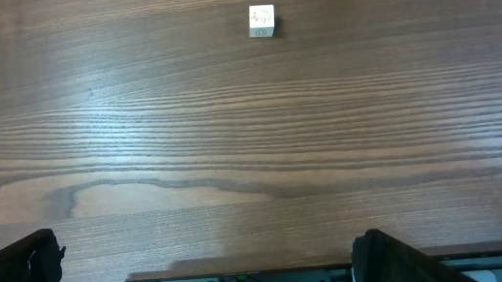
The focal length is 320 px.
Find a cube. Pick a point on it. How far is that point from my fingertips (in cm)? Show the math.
Where the fingertips would meet: pixel (209, 245), depth: about 9.5 cm
Cube: pixel (261, 12), depth: about 38.3 cm
Ahead = object depth - fingertip depth = 38.3 - 9.5 = 28.8 cm
Right of the fingertips: about 6.0 cm
Down from the fingertips: about -18.3 cm
Total distance = sqrt(ahead^2 + right^2 + down^2) = sqrt(28.8^2 + 6.0^2 + (-18.3)^2) = 34.6 cm
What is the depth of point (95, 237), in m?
0.412
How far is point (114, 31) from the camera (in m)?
0.445
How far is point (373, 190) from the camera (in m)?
0.381
